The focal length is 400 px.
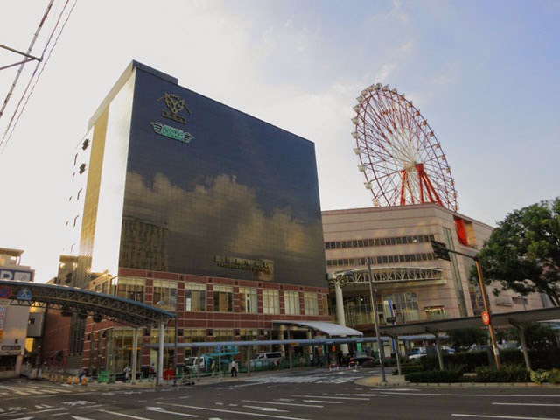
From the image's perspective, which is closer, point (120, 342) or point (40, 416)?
point (40, 416)

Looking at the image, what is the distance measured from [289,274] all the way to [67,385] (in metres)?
39.9

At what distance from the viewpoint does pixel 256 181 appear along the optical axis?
75500 millimetres

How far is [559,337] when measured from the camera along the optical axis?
31297mm

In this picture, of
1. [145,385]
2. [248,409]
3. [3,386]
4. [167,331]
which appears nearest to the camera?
[248,409]

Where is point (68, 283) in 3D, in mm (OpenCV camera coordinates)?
(-40208, 13902, 76562)

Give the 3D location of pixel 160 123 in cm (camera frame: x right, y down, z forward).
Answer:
(-1926, -1390, 6488)

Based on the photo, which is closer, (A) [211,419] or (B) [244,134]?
(A) [211,419]

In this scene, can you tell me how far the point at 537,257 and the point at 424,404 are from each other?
1045 inches

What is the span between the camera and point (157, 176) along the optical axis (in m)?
61.8

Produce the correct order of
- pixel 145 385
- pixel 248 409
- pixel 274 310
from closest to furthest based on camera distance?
pixel 248 409, pixel 145 385, pixel 274 310

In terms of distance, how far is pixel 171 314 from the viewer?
1614 inches

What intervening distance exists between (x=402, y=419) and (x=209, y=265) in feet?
171

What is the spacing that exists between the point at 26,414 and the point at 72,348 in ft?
194

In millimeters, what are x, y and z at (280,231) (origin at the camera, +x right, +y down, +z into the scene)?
(82, 4039, 75812)

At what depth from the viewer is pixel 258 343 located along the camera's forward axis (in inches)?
1857

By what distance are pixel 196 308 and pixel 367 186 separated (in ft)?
132

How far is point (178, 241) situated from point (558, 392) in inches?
2014

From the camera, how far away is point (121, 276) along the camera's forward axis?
53844mm

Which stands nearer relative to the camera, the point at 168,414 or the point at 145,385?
the point at 168,414

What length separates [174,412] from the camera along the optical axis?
59.8 ft

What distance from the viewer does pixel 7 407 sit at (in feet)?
75.8

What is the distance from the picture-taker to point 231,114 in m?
76.0
